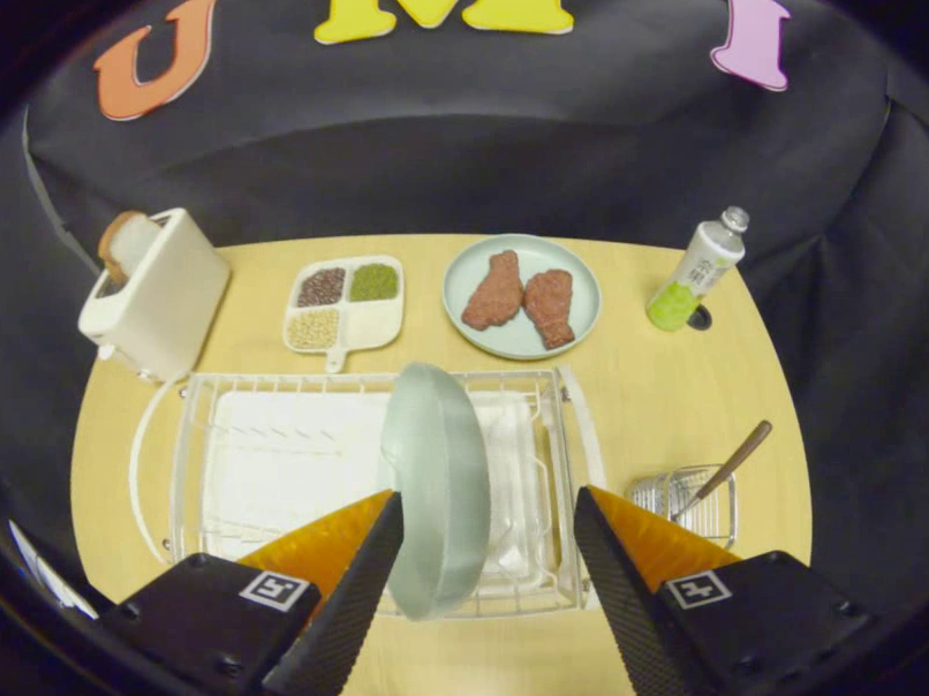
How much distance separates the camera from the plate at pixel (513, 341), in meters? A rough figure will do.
0.46 m

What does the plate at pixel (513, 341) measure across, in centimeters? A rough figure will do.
22 cm

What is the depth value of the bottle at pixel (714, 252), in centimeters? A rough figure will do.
34 cm

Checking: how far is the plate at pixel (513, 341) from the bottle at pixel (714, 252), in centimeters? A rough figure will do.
27 cm

